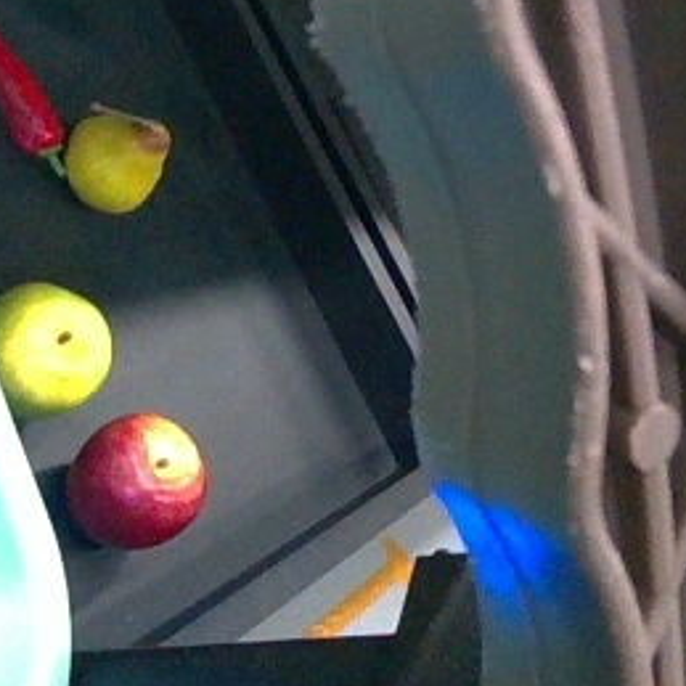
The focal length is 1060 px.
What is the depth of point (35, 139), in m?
0.720
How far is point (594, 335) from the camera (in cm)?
6.2
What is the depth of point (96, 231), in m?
0.766
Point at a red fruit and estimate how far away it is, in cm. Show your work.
Pixel: (136, 472)
Edge pixels: (86, 534), (187, 433)
Size in pixels = sqrt((187 - 86)^2 + (534 - 433)^2) = 143 px
Real size: about 8.3 cm
Depth = focal length * real size / size in pixels = 1060 * 8.3 / 143 = 61.5 cm
